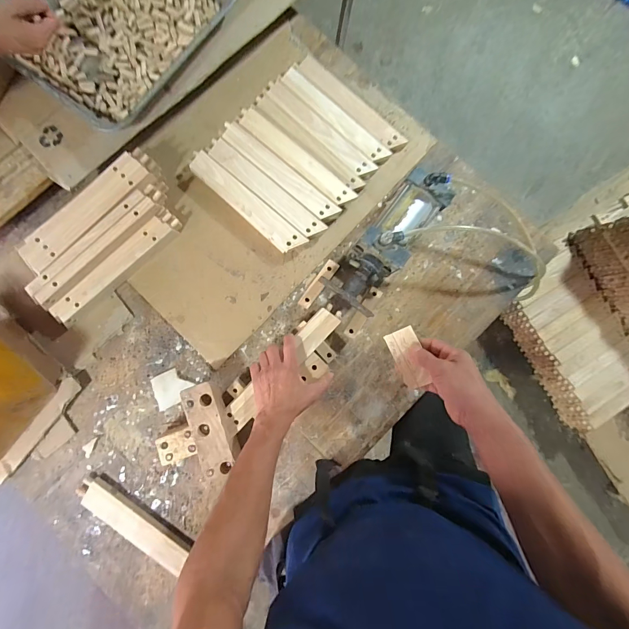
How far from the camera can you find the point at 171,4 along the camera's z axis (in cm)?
58.5

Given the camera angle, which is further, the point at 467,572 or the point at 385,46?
the point at 385,46

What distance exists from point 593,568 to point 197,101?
0.923 m

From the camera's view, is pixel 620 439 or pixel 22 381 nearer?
pixel 22 381

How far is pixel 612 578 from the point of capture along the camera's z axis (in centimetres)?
35.9

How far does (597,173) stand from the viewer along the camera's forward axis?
4.870 feet

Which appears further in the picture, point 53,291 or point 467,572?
point 53,291

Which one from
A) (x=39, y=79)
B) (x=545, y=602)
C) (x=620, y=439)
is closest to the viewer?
(x=545, y=602)

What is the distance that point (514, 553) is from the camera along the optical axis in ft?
1.494

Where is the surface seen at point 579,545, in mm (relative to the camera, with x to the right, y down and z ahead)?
(252, 219, 380)

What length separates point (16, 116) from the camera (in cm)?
58.2

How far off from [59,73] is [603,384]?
1712mm

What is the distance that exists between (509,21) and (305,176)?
1.500 metres

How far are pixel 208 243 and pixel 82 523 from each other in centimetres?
57.4

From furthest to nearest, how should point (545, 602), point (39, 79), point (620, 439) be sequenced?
point (620, 439)
point (39, 79)
point (545, 602)

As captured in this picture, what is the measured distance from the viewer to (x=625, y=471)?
4.358 feet

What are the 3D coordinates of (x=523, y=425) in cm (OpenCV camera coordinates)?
(78.6, 41.0, 143.4)

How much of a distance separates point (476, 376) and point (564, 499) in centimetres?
14.4

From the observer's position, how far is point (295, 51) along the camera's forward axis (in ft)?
2.336

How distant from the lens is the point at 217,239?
696mm

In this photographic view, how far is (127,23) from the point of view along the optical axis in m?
0.595

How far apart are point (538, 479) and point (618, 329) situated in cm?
114.6

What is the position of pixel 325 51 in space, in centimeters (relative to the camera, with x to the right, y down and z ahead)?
(2.3, -58.9, 72.6)
